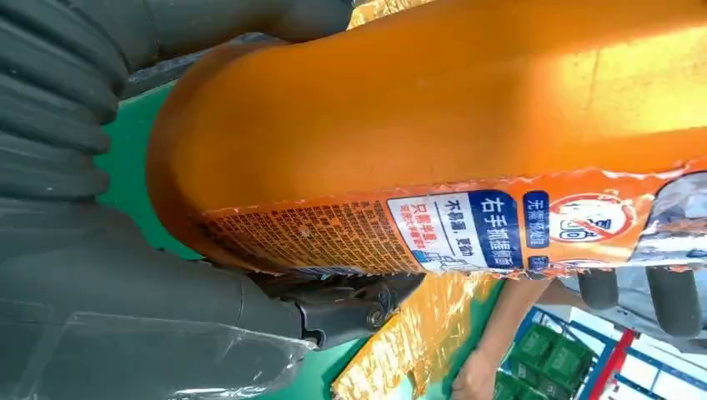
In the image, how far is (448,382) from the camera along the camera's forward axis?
70.8 centimetres

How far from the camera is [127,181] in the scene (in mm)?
221

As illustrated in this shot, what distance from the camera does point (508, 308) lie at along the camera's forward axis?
71.7 cm

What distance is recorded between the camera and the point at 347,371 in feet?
1.441

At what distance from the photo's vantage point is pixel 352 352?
444 millimetres

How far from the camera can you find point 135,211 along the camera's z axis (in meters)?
0.229

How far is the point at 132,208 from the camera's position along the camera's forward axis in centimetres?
22.8

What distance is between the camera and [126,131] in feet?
0.694

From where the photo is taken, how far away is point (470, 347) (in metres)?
0.725
